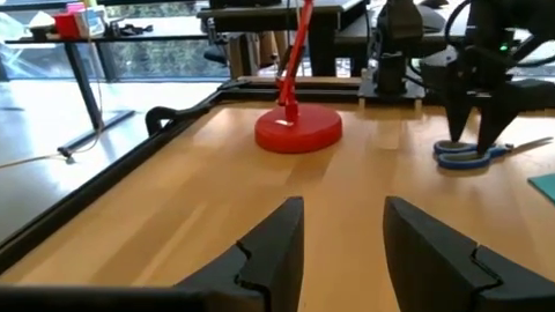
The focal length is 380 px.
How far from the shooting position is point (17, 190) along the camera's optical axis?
8.255 ft

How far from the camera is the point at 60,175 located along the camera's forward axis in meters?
2.642

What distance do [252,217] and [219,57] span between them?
3181 millimetres

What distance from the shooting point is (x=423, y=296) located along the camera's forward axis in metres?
0.075

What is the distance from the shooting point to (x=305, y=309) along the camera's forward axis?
12.94 inches

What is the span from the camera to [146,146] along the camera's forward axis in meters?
0.639

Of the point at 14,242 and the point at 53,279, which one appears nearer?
the point at 53,279

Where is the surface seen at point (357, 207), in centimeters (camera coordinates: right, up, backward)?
(9.8, -6.2, -44.9)

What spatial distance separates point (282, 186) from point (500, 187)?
11.02 inches

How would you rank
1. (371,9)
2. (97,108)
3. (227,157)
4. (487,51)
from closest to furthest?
(487,51) < (227,157) < (371,9) < (97,108)

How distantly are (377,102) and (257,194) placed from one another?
36.0 cm

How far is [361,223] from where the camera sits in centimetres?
42.2

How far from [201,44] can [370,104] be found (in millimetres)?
3180

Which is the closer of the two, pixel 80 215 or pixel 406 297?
pixel 406 297

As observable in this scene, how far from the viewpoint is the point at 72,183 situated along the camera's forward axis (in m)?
2.514

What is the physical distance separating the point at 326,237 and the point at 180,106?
1.484 ft

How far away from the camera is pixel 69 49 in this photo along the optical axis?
291.6cm

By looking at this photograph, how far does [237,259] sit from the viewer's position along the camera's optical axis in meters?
0.069

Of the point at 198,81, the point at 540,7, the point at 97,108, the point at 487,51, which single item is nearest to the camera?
the point at 540,7

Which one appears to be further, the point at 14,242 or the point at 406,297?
the point at 14,242

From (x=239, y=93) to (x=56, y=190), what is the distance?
2.099 m

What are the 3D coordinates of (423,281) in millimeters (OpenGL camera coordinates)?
(30, -26, -75)

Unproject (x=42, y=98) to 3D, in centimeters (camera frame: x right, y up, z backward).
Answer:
(-256.9, 62.8, -427.5)
